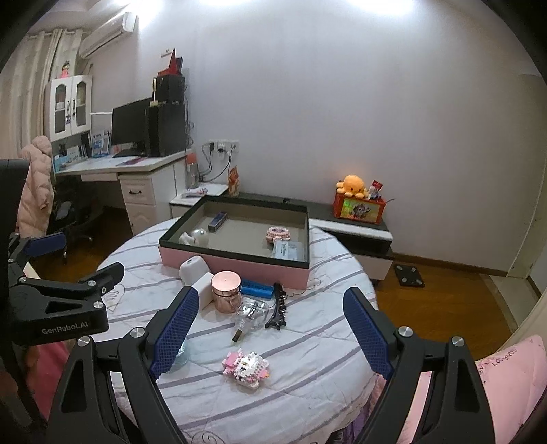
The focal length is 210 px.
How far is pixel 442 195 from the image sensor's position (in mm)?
1255

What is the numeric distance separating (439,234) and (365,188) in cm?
91.6

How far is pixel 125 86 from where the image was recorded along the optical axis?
124.3cm

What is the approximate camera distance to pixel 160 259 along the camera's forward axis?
392 mm

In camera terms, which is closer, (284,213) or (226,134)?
(284,213)

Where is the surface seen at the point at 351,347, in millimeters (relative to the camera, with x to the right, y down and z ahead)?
(117, 162, 255)

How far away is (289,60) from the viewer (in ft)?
3.398

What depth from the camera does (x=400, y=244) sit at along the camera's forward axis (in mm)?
1543

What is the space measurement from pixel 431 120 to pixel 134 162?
2.077m

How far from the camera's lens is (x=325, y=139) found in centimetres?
128.4

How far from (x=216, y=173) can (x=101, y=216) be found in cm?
166.6

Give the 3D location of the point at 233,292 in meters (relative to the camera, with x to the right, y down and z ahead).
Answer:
(-0.052, 0.083, 0.290)

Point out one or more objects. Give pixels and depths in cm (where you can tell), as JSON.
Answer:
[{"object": "pink brick toy", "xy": [246, 367], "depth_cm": 20.6}, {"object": "blue box", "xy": [256, 290], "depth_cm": 33.8}, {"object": "rose-gold jar", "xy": [226, 290], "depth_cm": 28.5}, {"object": "pink-sided tray", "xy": [239, 265], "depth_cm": 34.8}, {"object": "low cabinet", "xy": [352, 229], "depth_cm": 120.4}, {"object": "clear bulb", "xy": [251, 316]}]

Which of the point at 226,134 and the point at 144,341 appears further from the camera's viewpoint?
the point at 226,134

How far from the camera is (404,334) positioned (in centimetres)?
6.8

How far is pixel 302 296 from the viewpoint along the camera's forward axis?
34.2cm

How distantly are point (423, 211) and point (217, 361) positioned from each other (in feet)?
5.790

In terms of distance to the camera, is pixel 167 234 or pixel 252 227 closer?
pixel 167 234
